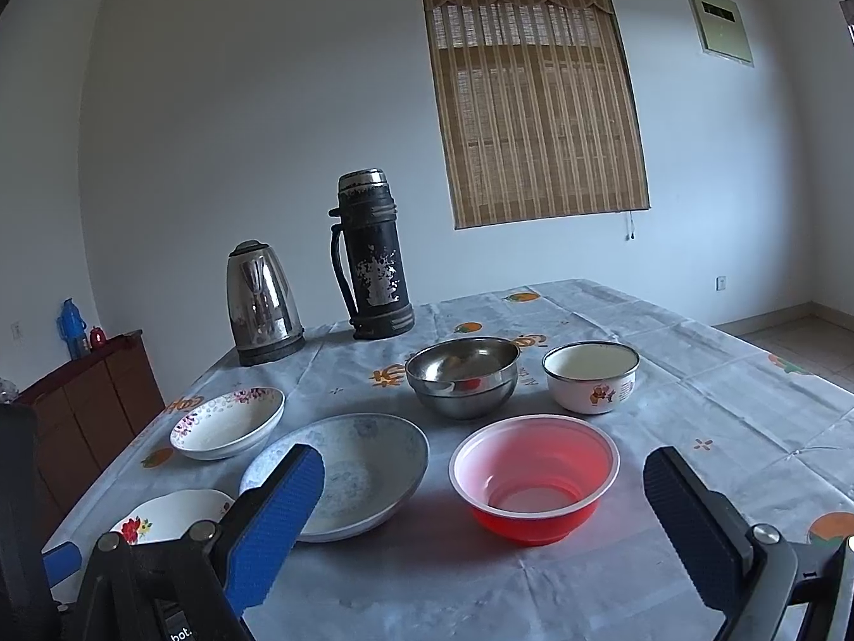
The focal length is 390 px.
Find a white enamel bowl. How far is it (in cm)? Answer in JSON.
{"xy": [602, 387], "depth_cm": 36.8}
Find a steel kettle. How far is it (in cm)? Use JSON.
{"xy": [261, 304], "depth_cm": 70.9}
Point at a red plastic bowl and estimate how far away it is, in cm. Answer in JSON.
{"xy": [532, 475], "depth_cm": 30.2}
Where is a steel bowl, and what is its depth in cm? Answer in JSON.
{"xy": [465, 387], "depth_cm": 38.2}
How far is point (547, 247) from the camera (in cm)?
212.8
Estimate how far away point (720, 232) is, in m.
2.267
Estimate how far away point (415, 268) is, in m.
2.044
